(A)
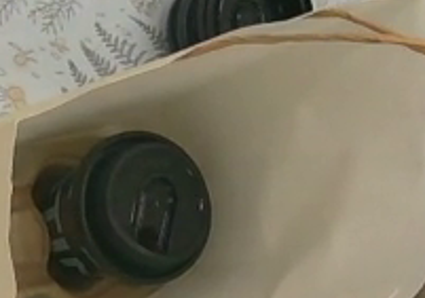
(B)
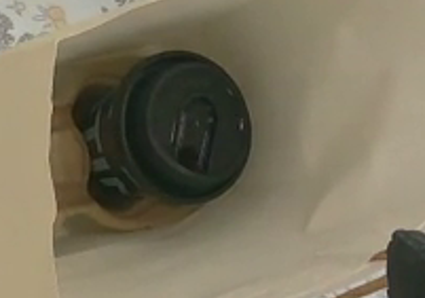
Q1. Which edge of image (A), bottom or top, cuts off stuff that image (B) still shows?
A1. bottom

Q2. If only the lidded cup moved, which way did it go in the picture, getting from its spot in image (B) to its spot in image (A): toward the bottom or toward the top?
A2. toward the bottom

